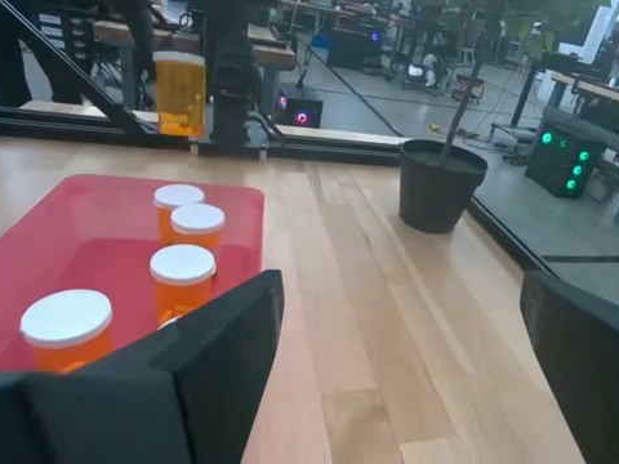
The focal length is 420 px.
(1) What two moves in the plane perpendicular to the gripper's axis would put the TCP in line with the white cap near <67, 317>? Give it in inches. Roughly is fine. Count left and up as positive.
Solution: (+7, -3)
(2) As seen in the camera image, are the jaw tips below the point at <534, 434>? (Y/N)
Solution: N
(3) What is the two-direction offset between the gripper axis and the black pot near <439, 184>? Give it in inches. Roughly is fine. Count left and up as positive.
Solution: (-3, -3)
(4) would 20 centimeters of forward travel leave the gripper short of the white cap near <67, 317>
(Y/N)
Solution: N
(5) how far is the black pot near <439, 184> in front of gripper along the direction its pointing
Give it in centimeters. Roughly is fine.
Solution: 42
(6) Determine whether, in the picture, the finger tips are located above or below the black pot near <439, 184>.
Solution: below
